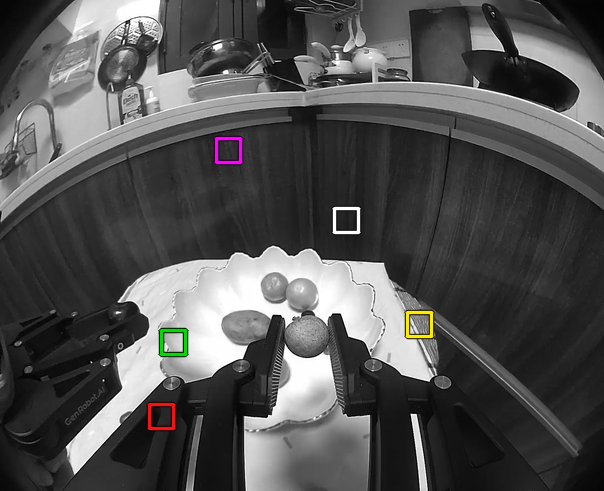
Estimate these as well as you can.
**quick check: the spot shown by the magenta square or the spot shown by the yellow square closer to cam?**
spot shown by the yellow square

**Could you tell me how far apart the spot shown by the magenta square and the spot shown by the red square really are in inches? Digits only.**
21.1

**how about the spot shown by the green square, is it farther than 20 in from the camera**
no

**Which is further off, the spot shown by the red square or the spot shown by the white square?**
spot shown by the white square

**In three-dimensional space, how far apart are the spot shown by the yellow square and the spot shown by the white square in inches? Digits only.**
12.3

